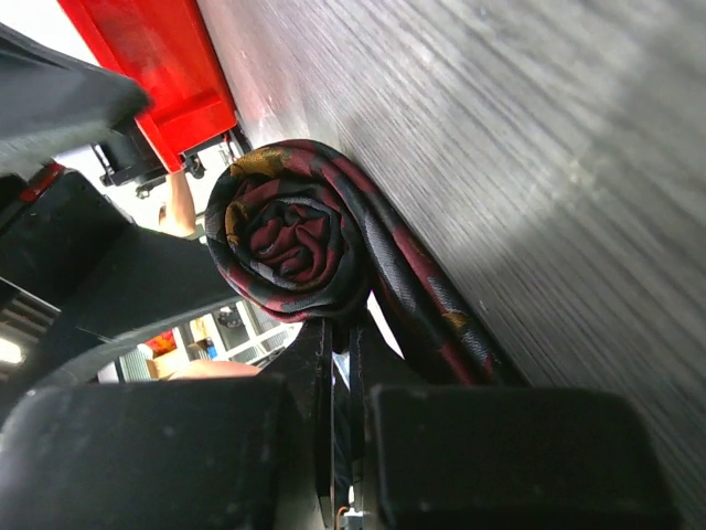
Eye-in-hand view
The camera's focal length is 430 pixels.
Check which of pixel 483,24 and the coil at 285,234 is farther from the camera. Farther: the coil at 285,234
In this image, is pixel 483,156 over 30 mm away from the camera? Yes
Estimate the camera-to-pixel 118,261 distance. 194 mm, roughly.
